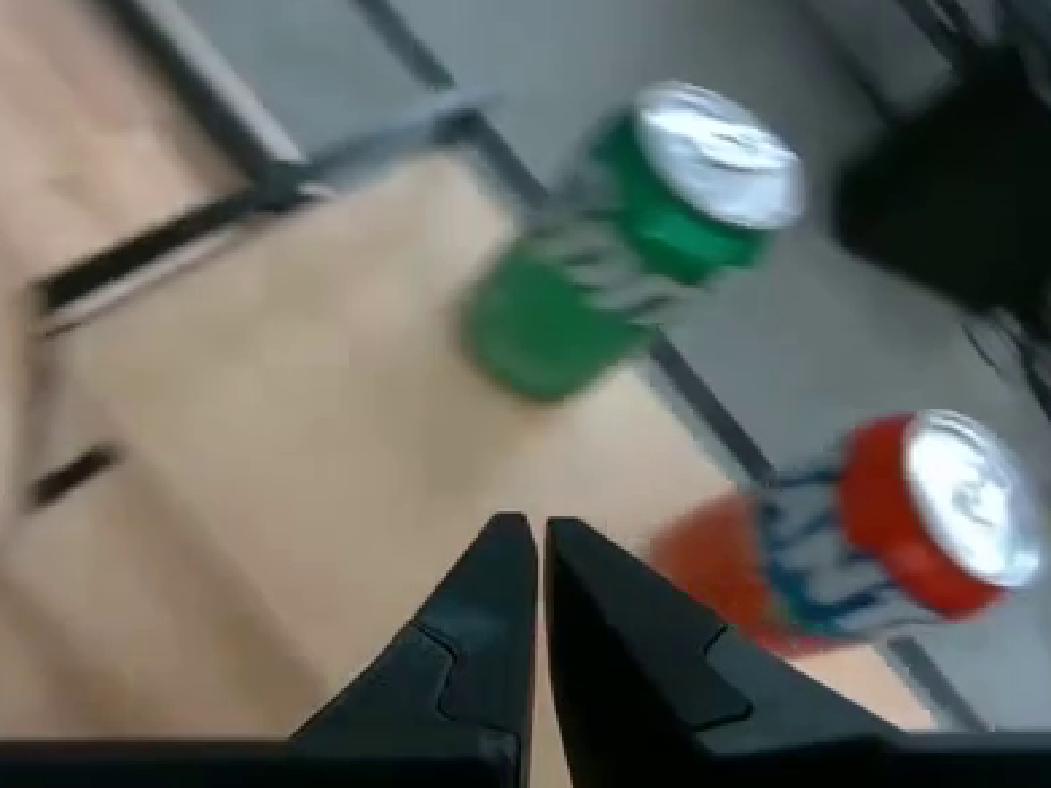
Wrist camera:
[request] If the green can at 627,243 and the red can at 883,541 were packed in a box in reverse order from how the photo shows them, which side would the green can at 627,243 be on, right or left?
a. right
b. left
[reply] a
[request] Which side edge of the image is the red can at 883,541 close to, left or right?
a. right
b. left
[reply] a
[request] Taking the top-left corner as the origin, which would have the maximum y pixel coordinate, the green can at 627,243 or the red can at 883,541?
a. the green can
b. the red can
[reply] b
